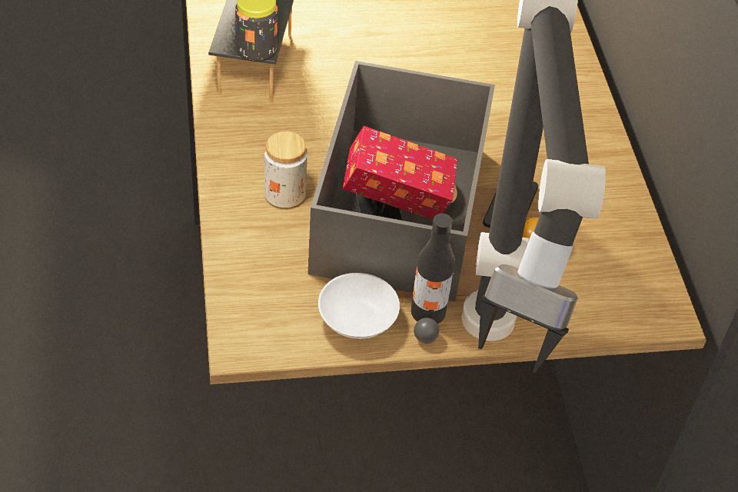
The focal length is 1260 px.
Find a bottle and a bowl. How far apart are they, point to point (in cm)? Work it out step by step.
Bottle: at (434, 273), depth ~ 202.8 cm
Bowl: at (358, 305), depth ~ 214.1 cm
Offset across the image ~ 13.6 cm
Depth offset = 214.1 - 202.8 = 11.3 cm
Total distance = sqrt(offset across the image**2 + depth offset**2) = sqrt(13.6**2 + 11.3**2) = 17.7 cm
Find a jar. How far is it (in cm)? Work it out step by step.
Position in the image: (256, 28)
Opposite edges: (236, 30), (277, 30)
Size in pixels = 277 - 236 = 41 px
Actual size ~ 7.5 cm
Distance from the camera = focal length * actual size / size in pixels = 1260 * 7.5 / 41 = 230.5 cm
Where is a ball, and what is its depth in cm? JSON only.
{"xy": [426, 330], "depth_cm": 207.5}
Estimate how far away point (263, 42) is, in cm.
232.5
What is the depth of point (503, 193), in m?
1.932
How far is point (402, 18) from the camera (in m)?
2.673
